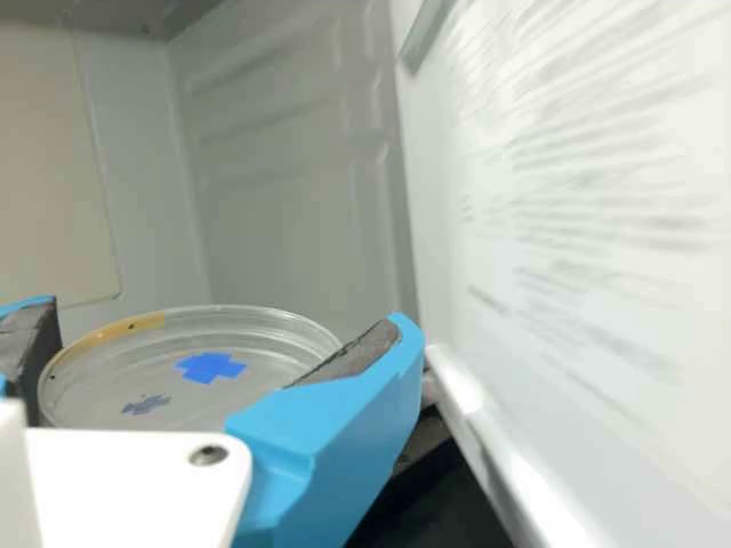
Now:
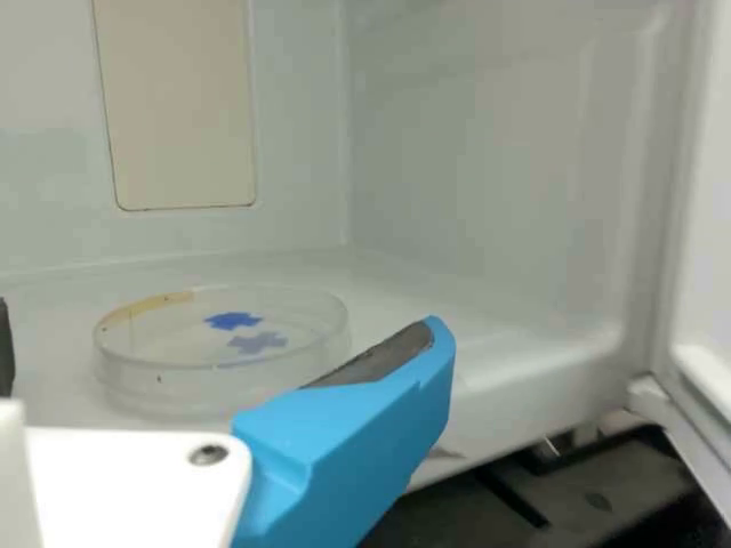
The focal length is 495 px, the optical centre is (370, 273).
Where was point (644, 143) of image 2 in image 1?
[390, 226]
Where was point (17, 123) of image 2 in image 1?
out of view
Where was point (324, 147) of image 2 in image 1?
[179, 236]
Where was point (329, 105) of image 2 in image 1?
[179, 201]
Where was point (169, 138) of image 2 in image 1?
[34, 248]
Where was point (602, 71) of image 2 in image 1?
[361, 182]
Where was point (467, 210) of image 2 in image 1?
[299, 276]
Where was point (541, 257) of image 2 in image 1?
[351, 303]
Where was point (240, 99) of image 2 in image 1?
[97, 207]
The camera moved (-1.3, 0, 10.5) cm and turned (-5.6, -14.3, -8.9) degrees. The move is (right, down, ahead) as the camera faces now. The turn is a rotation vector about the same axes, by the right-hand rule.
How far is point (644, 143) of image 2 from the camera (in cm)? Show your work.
Same point in image 1: (390, 226)
Lens distortion: small
Without the rotation = (390, 226) rotated by (5.6, 14.3, 8.9) degrees = (530, 187)
Shift in x = 530 - 644 = -114 px
Pixels from centre = 530 - 370 = 160 px
Depth = (focal length * move right - pixels from centre * move ahead) / shift = (495 * (-1.3) - 160 * 10.5) / (-114) = (-643.5 - 1680) / (-114) = -2323.5 / (-114) = 20.4 cm
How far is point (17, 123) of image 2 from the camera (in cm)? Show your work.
Same point in image 1: out of view, so can't triangulate
Estimated depth ≈ 33.2 cm
